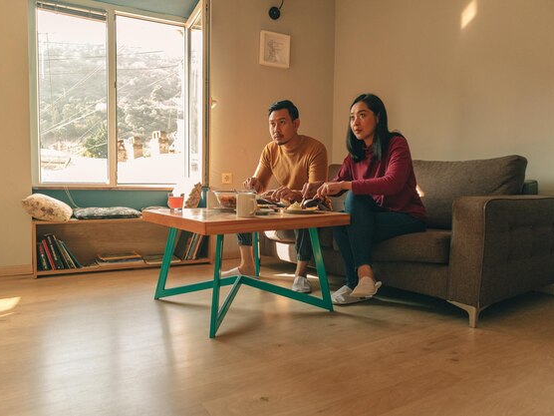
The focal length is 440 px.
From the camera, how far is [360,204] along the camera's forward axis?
2045 millimetres

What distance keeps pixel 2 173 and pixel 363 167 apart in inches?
82.4

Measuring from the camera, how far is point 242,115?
3.44 m

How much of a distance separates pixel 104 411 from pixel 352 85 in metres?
3.18

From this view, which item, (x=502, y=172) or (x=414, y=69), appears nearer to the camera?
(x=502, y=172)

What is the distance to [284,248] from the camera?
9.26 feet

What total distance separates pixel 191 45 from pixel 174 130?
26.7 inches

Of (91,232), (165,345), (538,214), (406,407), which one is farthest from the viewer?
(91,232)

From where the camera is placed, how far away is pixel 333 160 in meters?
3.90

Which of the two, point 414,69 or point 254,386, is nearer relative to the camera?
point 254,386

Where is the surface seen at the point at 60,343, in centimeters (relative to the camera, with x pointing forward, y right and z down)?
(157, -77, 48)

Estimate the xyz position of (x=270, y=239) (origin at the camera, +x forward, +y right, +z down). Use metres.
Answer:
(2.95, -0.04, 0.21)

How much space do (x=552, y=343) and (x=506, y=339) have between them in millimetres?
154

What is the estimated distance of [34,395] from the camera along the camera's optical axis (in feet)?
3.89

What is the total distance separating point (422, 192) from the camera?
8.41 feet

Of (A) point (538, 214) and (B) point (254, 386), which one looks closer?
(B) point (254, 386)

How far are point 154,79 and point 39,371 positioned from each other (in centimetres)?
258

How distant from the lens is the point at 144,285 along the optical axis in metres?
2.47

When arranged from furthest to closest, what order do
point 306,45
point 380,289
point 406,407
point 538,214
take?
1. point 306,45
2. point 380,289
3. point 538,214
4. point 406,407

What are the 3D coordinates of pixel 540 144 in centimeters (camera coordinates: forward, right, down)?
(245, 144, -35)

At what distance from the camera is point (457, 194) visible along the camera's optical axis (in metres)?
2.39

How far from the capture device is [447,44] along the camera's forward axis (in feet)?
9.65

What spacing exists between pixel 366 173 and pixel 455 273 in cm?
65
